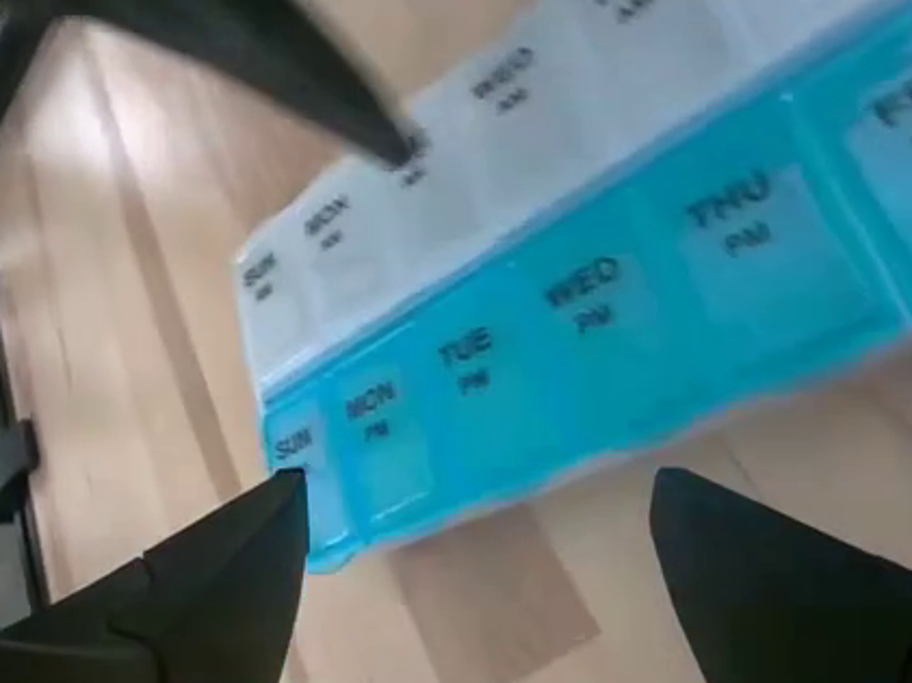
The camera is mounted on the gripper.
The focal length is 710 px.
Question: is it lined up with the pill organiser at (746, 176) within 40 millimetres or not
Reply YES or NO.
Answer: NO

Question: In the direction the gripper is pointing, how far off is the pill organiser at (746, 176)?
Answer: around 0.017 metres

